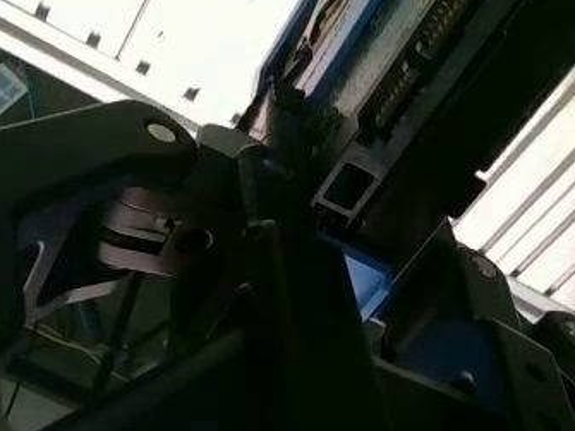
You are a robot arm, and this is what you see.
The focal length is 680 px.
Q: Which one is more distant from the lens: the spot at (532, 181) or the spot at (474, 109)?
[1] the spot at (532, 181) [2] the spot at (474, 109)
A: 1
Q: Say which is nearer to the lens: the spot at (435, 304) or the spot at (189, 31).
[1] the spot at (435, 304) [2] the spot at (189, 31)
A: 1
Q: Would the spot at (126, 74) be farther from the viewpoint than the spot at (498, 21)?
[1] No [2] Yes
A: 2
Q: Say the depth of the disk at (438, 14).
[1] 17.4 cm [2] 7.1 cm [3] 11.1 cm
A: 3
